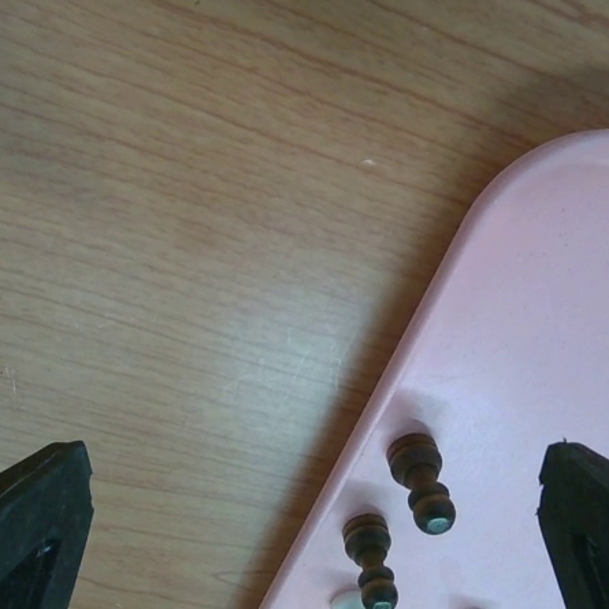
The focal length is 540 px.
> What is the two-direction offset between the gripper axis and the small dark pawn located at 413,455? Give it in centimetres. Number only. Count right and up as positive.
[2.9, -4.0]
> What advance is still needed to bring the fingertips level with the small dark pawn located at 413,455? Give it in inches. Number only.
1.9
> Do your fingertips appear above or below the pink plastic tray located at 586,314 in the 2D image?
below
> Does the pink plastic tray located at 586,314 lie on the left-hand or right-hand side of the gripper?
right
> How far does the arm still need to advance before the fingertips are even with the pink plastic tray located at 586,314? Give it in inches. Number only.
2.4
